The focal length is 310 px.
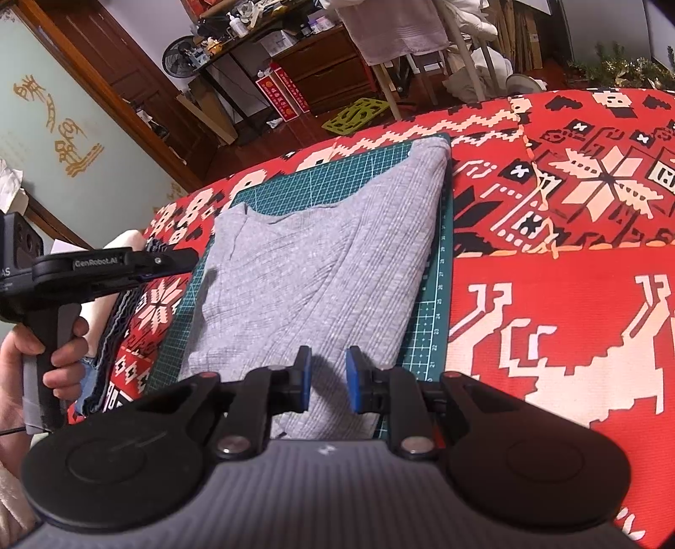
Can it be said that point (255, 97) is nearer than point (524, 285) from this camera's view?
No

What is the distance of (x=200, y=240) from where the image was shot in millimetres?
418

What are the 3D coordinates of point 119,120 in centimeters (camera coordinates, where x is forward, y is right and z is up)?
(134.0, -118.2, 89.4)

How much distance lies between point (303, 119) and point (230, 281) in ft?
6.290

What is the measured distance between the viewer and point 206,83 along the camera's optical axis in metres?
2.110

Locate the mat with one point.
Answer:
(438,295)

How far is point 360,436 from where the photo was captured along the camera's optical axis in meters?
0.142

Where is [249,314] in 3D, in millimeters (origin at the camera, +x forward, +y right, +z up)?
(246, -61, -31)

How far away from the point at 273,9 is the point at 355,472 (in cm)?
192.2

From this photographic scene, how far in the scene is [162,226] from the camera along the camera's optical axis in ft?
1.841

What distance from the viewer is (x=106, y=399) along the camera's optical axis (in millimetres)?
333

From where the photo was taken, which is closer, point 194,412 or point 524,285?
point 194,412

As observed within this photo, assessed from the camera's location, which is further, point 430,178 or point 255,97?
point 255,97

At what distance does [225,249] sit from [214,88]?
2.550 meters

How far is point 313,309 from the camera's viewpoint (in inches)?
7.77

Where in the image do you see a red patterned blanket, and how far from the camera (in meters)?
[548, 295], 0.147 meters

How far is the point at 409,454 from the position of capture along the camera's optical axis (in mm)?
52

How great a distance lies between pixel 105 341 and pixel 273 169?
1.157ft

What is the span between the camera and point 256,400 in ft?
0.230
